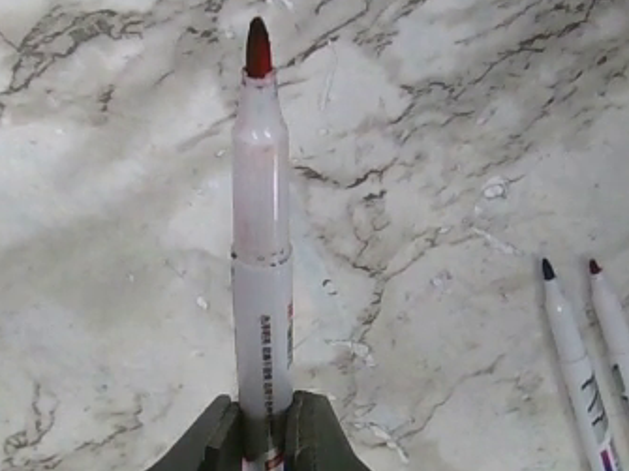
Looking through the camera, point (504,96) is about 23.2 centimetres away.
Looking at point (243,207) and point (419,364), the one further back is point (419,364).
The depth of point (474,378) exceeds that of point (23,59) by 3.5 centimetres.
